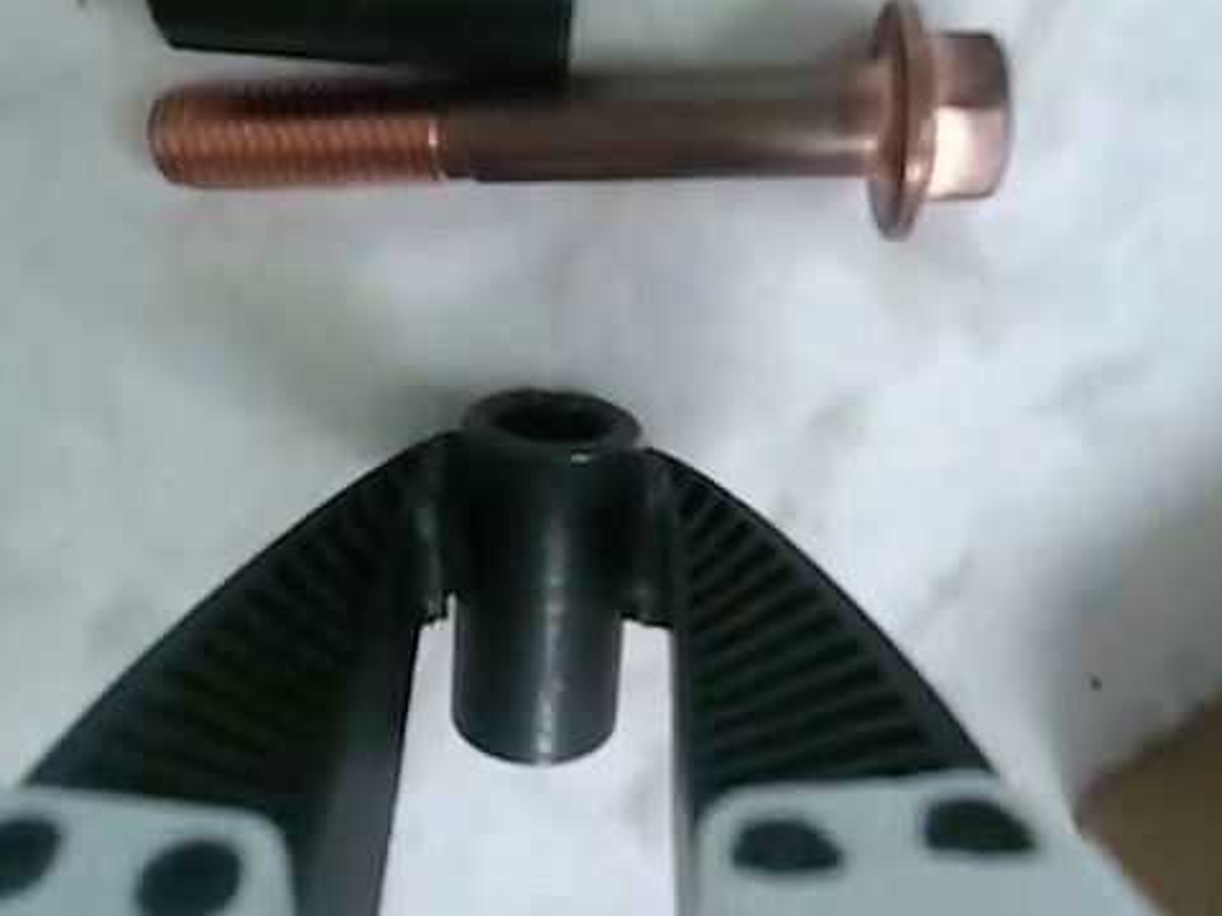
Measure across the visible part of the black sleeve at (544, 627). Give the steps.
Physical size ≈ 3.9 cm
Edges: (544, 391), (544, 764)
Size in pixels = 764 − 391 = 373 px
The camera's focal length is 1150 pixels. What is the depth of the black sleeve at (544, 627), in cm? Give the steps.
Depth = focal length × physical size ÷ size in pixels = 1150 × 3.9 ÷ 373 = 12.0 cm
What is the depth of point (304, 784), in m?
0.084
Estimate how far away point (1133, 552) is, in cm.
12.7
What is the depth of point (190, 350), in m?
0.122
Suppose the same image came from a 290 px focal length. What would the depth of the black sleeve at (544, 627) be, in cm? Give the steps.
Depth = focal length × physical size ÷ size in pixels = 290 × 3.9 ÷ 373 = 3.0 cm
